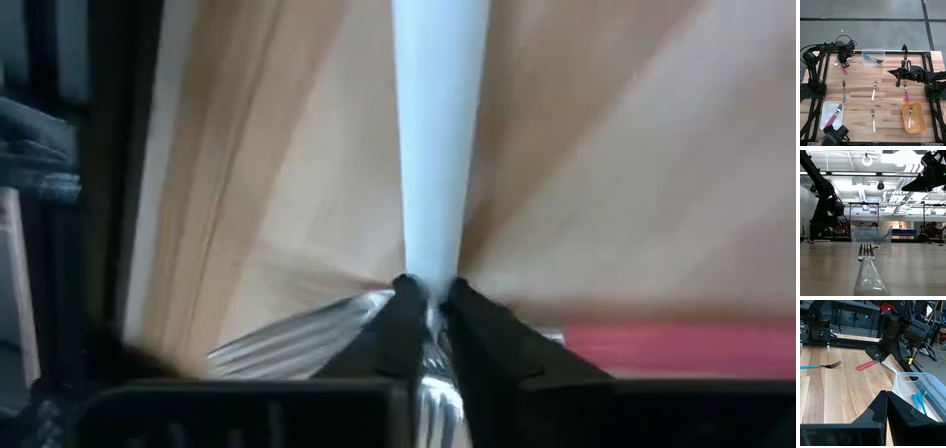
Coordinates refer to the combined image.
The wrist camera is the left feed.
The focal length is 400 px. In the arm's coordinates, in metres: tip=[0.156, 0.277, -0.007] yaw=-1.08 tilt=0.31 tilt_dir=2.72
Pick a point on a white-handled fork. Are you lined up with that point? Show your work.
White-handled fork: pixel (437, 137)
Going straight down, the gripper lands at: (437, 297)
Error right in the image: about 0.000 m
Error up in the image: about 0.047 m
Image right, in the arm's axes = (cos(yaw), sin(yaw)) = (cos(-1.08), sin(-1.08)) = (0.471, -0.882)
Image up, in the arm's axes = (-sin(yaw), cos(yaw)) = (0.882, 0.471)
Move = error right * image right + error up * image up = 0.000 * (0.471, -0.882) + 0.047 * (0.882, 0.471) = (0.041, 0.022) m
Target = tip + move = (0.156, 0.277) + (0.041, 0.022) = (0.197, 0.299) m
Distance to move = sqrt(0.041^2 + 0.022^2) = 0.047 m
Lined up (within 0.02 m)? 0.047 >= 0.02, so no
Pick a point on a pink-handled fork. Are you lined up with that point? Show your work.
Pink-handled fork: pixel (673, 348)
Going straight down, the gripper lands at: (437, 297)
Error right in the image: about 0.060 m
Error up in the image: about -0.006 m
Image right, in the arm's axes = (cos(yaw), sin(yaw)) = (cos(-1.08), sin(-1.08)) = (0.471, -0.882)
Image up, in the arm's axes = (-sin(yaw), cos(yaw)) = (0.882, 0.471)
Move = error right * image right + error up * image up = 0.060 * (0.471, -0.882) + (-0.006) * (0.882, 0.471) = (0.023, -0.056) m
Target = tip + move = (0.156, 0.277) + (0.023, -0.056) = (0.179, 0.221) m
Distance to move = sqrt(0.023^2 + (-0.056)^2) = 0.061 m
Lined up (within 0.02 m)? 0.061 >= 0.02, so no
